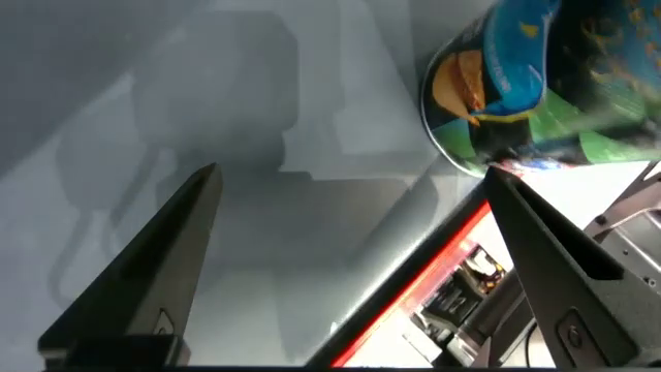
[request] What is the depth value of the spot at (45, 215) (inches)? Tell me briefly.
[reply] Somewhere near 5.2 in.
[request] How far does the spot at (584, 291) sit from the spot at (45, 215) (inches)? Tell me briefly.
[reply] 7.1 in or so.
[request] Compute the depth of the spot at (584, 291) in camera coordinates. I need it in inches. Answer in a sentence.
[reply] It's about 3.0 in away.
